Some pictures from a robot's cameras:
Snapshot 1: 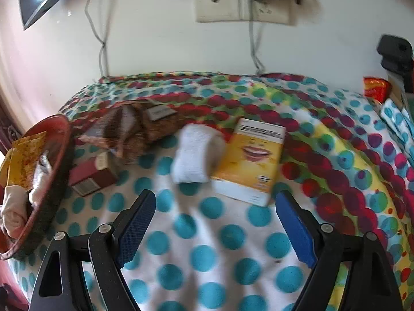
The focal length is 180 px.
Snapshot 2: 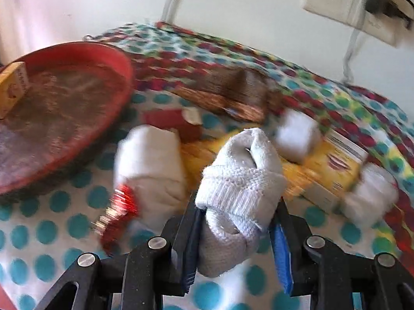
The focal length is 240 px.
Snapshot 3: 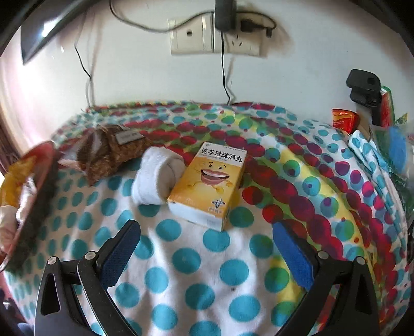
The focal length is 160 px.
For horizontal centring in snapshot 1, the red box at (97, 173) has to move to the right.
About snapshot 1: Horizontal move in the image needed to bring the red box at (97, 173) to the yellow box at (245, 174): right.
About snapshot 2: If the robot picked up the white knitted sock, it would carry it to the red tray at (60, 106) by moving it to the left in the frame.
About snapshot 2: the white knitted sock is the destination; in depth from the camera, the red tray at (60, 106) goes closer
